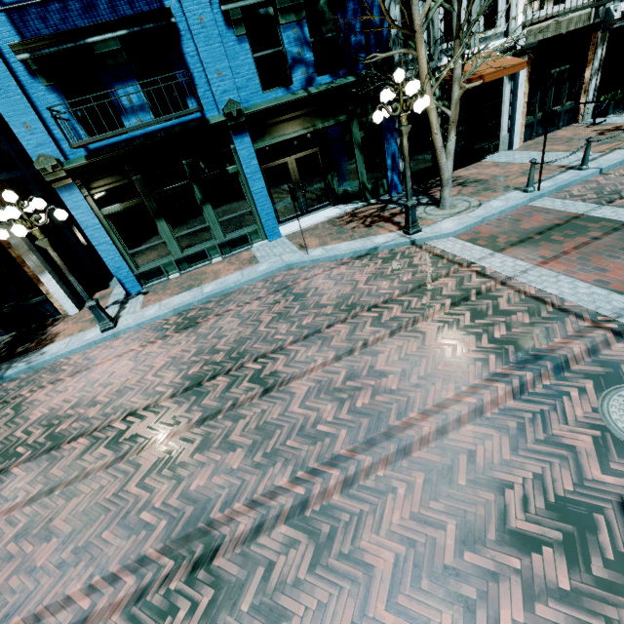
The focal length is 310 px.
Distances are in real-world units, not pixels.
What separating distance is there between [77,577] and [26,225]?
23.2 ft

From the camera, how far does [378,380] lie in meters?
4.81

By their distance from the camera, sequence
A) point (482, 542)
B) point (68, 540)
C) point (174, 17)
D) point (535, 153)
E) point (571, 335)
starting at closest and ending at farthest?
point (482, 542) < point (68, 540) < point (571, 335) < point (174, 17) < point (535, 153)

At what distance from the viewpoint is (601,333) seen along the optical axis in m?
4.47

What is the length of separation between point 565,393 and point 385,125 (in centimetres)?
1005

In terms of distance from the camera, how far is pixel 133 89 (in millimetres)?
8312

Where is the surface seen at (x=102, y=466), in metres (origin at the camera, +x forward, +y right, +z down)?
(4.80, -3.22, 2.38)

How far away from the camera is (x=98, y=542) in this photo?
384 centimetres

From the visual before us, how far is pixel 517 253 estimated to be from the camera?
669 centimetres

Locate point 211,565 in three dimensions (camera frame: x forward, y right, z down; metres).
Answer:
(3.32, -1.08, 2.70)

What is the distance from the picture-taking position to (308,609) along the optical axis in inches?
111

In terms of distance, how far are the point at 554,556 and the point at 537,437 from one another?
1179 millimetres

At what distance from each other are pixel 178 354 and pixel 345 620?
218 inches

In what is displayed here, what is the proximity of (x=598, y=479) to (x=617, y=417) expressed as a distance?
0.86 metres

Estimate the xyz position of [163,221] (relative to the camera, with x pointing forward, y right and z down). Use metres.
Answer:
(9.81, -4.68, -2.84)

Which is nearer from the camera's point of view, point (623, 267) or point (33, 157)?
point (623, 267)

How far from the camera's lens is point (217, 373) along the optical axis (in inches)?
234

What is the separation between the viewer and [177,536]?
144 inches

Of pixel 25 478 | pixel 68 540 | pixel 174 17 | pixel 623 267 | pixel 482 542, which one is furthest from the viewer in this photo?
pixel 174 17

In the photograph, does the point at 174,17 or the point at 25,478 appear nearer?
the point at 25,478

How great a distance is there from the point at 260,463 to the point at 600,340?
5004mm

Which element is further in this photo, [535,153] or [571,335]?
[535,153]

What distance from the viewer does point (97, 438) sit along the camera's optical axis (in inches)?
211
